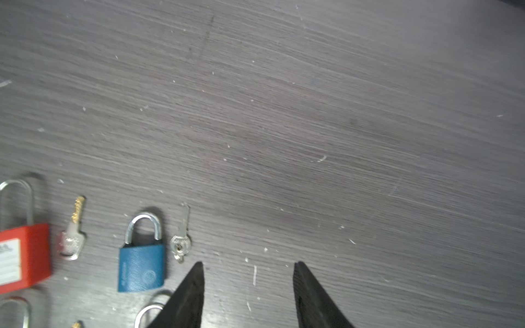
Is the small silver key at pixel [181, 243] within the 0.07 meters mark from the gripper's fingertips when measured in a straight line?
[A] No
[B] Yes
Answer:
[A] No
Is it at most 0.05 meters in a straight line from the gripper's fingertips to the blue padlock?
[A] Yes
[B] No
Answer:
[B] No
